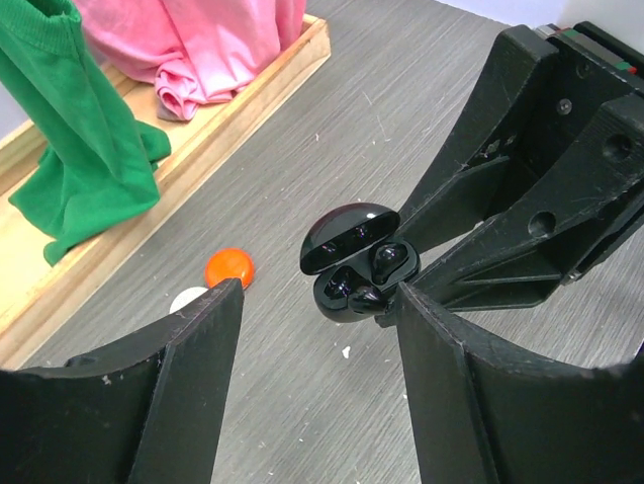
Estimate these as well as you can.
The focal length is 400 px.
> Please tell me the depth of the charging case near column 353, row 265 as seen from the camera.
roughly 17 cm
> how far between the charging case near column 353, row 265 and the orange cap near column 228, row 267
roughly 25 cm
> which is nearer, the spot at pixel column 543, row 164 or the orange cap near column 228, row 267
the spot at pixel column 543, row 164
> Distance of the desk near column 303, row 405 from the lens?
roughly 34 cm
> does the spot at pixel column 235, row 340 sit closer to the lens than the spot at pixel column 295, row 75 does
yes
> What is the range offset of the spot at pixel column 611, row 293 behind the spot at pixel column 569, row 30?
roughly 22 cm
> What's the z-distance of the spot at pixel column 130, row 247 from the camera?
roughly 44 cm
